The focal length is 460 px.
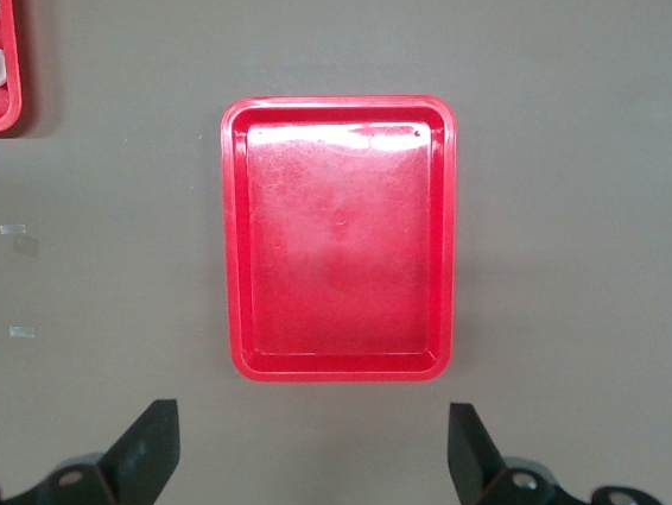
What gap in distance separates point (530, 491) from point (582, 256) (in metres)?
0.522

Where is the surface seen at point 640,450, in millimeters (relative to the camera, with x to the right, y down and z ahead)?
(397, 259, 586)

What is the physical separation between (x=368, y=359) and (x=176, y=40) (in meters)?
0.443

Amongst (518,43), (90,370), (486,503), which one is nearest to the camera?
(486,503)

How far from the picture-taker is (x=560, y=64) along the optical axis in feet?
1.702

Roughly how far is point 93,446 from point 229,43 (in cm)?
54.3

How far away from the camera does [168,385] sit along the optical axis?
1.961 feet

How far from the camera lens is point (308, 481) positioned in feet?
2.005

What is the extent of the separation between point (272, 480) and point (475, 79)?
56.8cm

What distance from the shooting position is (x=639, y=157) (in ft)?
1.741

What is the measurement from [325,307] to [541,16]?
16.69 inches

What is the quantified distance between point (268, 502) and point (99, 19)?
0.638 metres

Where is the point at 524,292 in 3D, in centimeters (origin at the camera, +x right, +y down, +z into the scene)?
(23.3, 5.0, 56.1)

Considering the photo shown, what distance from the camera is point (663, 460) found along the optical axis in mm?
587

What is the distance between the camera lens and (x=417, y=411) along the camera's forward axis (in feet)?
1.935

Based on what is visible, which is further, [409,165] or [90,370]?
[90,370]

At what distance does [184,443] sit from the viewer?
23.98 inches

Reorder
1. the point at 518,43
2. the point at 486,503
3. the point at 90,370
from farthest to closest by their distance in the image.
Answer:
1. the point at 90,370
2. the point at 518,43
3. the point at 486,503

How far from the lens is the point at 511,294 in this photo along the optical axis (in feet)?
1.843

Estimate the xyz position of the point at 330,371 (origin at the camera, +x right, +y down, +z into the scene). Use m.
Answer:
(-0.006, 0.143, 0.555)

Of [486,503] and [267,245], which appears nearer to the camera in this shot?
[486,503]

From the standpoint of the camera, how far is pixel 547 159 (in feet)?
1.758
